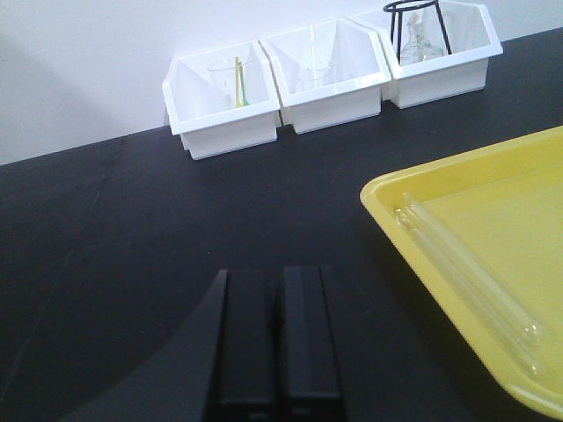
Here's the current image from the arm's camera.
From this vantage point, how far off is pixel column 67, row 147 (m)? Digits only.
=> 0.818
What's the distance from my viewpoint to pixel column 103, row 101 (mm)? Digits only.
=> 788
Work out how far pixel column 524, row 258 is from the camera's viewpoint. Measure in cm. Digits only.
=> 34.0
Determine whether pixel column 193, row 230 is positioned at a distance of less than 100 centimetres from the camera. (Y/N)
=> Y
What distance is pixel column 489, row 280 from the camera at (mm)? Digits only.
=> 326
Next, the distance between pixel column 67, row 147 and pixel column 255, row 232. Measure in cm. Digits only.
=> 53.7
